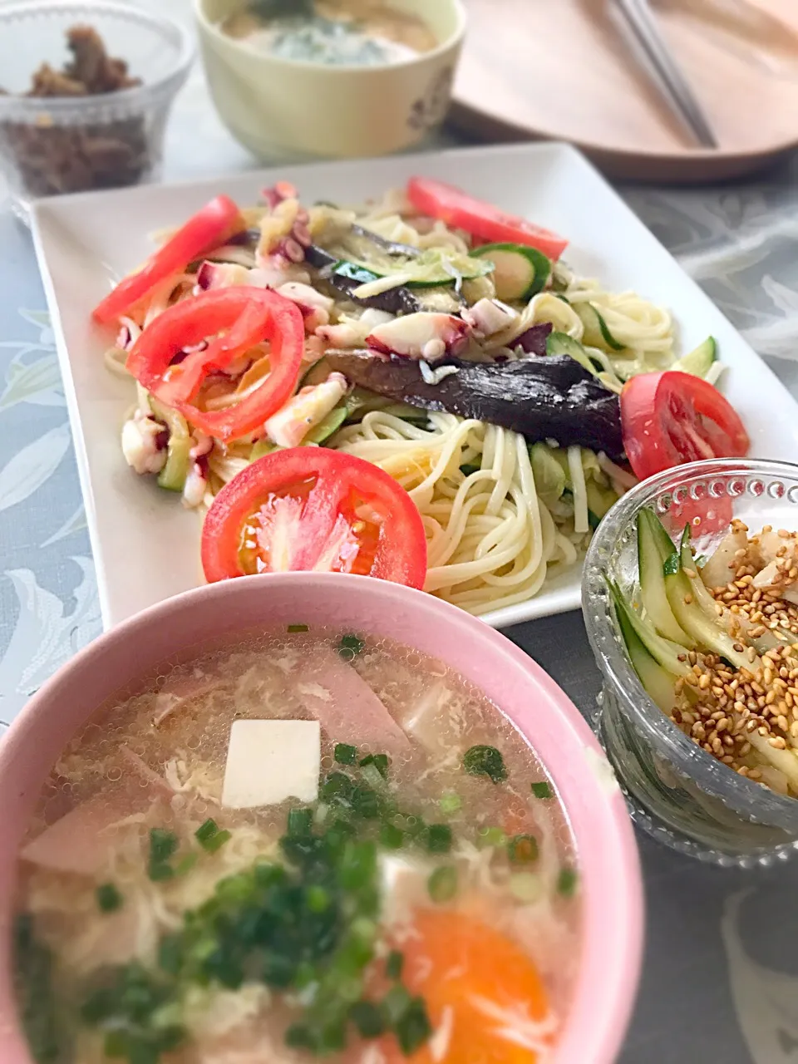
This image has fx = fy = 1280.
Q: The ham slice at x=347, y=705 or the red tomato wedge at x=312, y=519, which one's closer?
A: the ham slice
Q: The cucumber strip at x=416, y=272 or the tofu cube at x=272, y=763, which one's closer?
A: the tofu cube
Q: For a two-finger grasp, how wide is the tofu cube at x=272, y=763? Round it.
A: approximately 2 cm
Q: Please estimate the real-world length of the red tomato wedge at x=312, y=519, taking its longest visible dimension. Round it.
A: approximately 6 cm
